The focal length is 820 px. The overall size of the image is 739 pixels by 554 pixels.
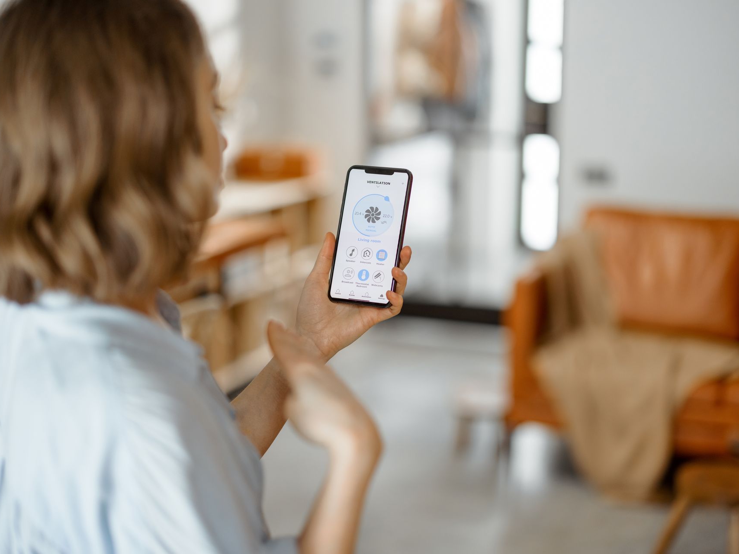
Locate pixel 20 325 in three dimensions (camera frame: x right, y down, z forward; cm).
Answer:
(-25, 3, 58)

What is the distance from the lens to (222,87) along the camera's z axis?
377 centimetres

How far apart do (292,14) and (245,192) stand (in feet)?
4.03

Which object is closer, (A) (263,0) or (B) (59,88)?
(B) (59,88)

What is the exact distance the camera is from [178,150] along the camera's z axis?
0.56 m

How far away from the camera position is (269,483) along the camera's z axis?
2.67m

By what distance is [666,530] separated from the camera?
2158 millimetres

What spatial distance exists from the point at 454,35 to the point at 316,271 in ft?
11.4

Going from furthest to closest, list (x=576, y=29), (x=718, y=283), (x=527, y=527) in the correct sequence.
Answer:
(x=576, y=29) → (x=718, y=283) → (x=527, y=527)

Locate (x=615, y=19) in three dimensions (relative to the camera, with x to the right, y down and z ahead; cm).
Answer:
(111, -116, 370)

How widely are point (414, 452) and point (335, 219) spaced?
1871mm

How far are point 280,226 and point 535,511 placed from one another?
1747 mm

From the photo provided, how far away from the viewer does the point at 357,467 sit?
0.59 m

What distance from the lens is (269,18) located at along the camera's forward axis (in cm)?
438

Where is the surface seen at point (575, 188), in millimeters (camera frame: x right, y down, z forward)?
(996, -427, 3957)

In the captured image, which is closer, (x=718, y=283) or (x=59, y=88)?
(x=59, y=88)

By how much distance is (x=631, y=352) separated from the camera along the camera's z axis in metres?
2.78

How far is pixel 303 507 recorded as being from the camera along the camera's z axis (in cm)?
252

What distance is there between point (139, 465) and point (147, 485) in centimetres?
1

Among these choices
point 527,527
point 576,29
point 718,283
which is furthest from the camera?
point 576,29

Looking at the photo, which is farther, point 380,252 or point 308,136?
point 308,136

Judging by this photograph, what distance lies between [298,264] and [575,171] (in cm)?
142

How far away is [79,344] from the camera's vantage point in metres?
0.55
